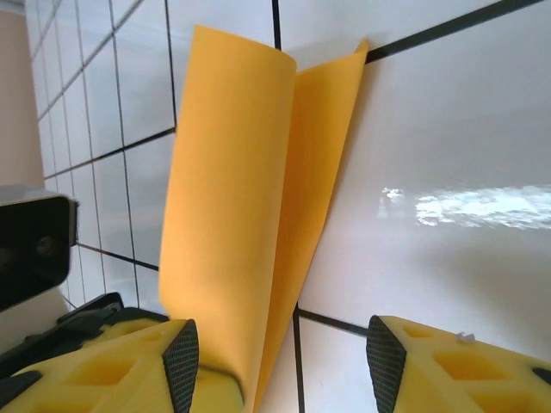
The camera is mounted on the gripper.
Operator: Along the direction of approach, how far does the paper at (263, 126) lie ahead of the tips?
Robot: 1.6in
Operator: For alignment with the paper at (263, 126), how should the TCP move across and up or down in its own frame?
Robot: left 0.2in; up 1.9in
